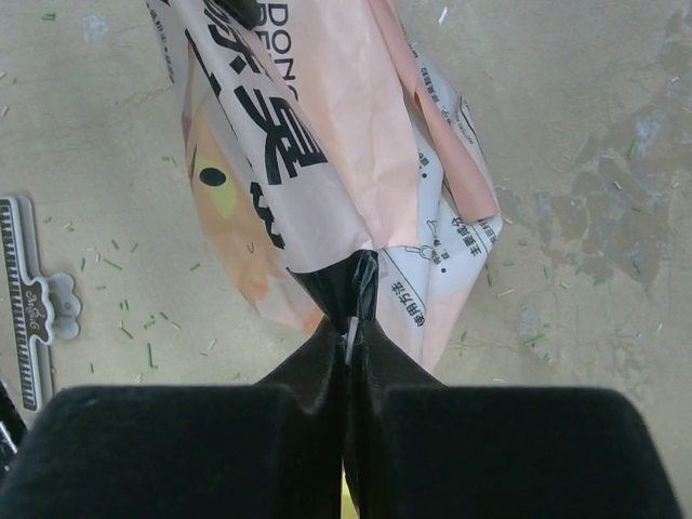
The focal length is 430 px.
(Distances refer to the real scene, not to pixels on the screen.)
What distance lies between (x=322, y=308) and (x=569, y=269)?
21.0 cm

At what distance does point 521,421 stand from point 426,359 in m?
0.129

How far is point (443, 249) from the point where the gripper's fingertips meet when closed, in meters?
0.045

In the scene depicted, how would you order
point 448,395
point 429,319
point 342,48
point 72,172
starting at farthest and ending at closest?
point 72,172, point 429,319, point 342,48, point 448,395

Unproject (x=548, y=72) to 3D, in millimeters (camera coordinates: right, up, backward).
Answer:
(115, 113, -248)

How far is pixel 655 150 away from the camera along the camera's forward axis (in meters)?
0.250

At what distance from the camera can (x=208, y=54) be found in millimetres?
100

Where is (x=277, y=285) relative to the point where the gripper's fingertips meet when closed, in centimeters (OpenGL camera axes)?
(-2.9, 0.7, -2.1)

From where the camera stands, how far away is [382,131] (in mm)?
147

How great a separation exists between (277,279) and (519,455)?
145 millimetres

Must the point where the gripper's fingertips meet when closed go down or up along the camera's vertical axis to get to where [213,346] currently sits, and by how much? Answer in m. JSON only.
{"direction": "down", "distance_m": 0.039}

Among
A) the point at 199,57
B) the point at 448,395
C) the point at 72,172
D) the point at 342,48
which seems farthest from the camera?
the point at 72,172

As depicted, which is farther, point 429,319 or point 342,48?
point 429,319

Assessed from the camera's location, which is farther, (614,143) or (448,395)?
(614,143)

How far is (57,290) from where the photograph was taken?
285mm

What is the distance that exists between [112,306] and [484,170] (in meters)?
0.254

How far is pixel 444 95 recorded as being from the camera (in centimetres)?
16.8

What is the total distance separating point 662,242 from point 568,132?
9.0 centimetres

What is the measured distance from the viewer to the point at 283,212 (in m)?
0.102

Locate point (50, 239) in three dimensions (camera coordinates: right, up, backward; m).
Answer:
(-0.204, 0.017, -0.283)

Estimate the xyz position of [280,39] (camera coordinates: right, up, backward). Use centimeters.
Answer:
(-2.3, 7.1, -13.2)

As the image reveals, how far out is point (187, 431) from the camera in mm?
33

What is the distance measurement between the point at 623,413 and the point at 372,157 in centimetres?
12.4

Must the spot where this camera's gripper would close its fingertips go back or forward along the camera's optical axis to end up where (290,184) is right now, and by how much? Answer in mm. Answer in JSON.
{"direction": "back", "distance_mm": 46}

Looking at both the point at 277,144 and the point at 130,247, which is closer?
the point at 277,144

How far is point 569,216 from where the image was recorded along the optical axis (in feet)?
0.849

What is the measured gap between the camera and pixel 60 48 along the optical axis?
26.3 centimetres
